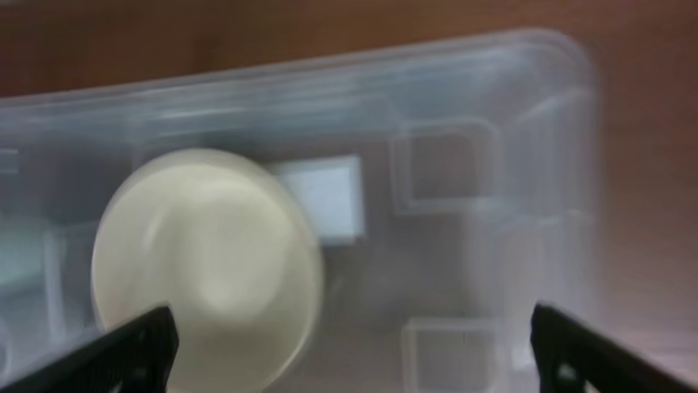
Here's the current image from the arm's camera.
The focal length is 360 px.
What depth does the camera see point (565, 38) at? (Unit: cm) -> roughly 28.4 centimetres
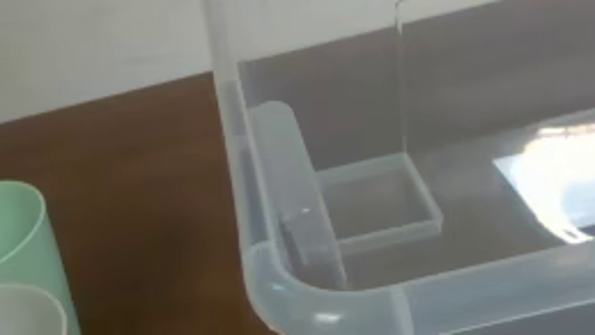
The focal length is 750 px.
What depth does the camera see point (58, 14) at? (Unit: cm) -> roughly 57.1 centimetres
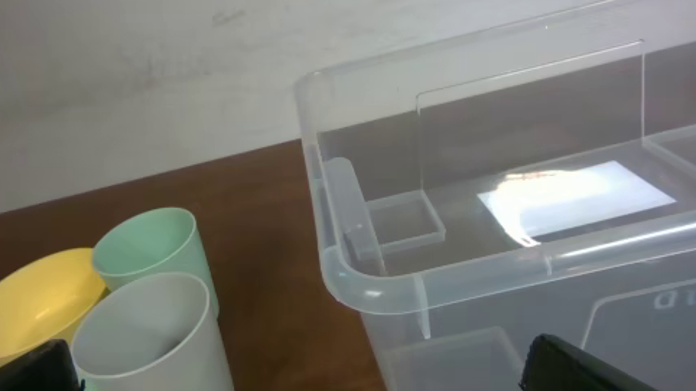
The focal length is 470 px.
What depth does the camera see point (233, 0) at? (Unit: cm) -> roughly 52.4 centimetres
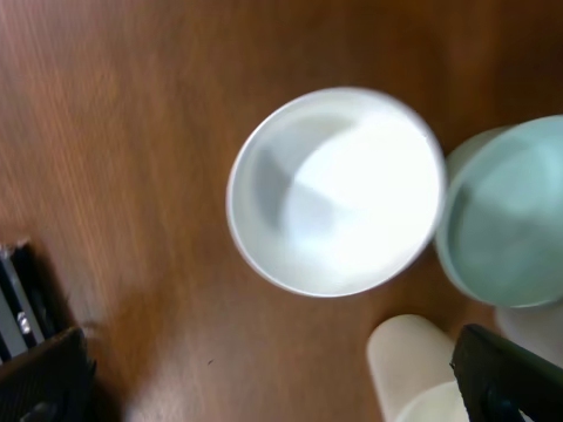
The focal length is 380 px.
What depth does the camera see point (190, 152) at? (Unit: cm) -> roughly 24.1 centimetres
